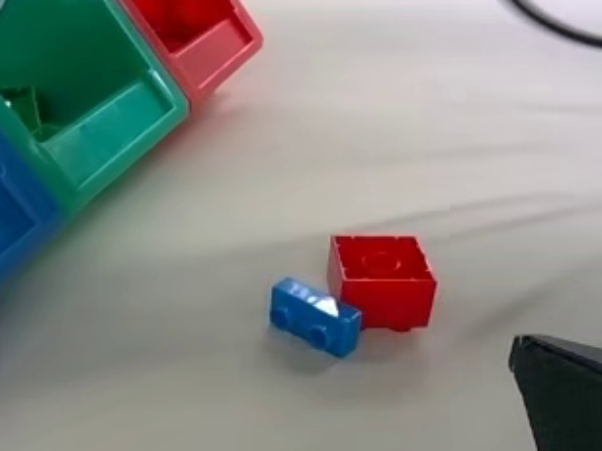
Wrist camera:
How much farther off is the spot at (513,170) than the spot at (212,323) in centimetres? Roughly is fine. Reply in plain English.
With the spot at (212,323) set to zero depth, the spot at (513,170) sits at 12 cm.

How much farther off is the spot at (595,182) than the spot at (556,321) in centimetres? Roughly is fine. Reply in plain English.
With the spot at (556,321) set to zero depth, the spot at (595,182) sits at 10 cm.

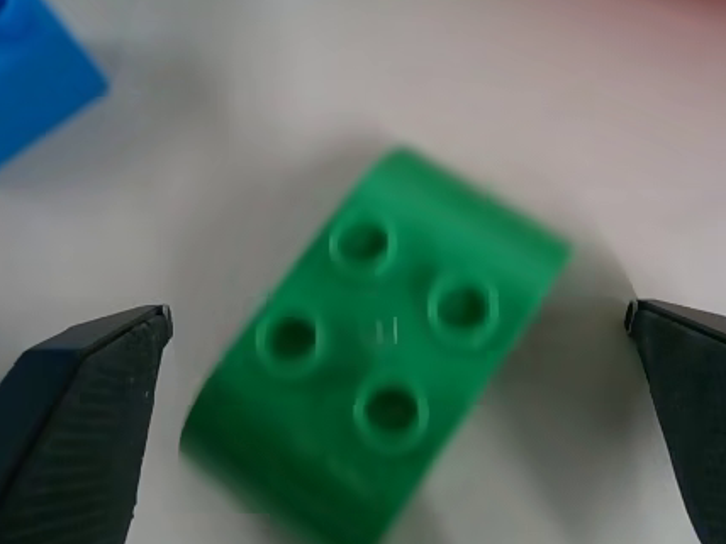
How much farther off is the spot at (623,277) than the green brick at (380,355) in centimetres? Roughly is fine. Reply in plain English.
With the green brick at (380,355) set to zero depth, the spot at (623,277) sits at 2 cm.

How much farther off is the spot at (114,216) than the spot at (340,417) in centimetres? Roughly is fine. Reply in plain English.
With the spot at (340,417) set to zero depth, the spot at (114,216) sits at 4 cm.

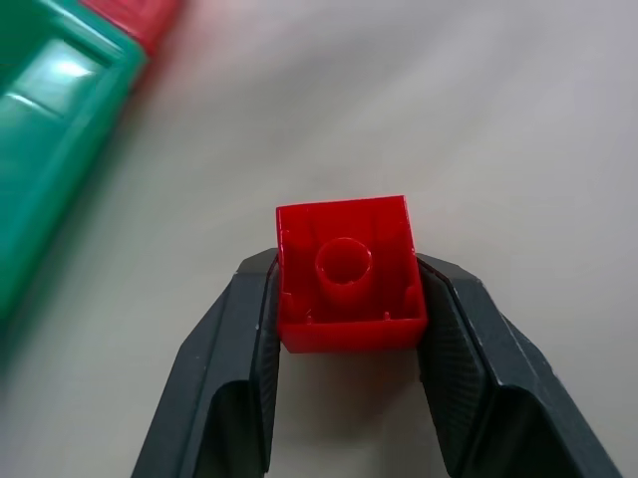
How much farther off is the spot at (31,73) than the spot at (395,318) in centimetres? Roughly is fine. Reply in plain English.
With the spot at (395,318) set to zero depth, the spot at (31,73) sits at 4 cm.

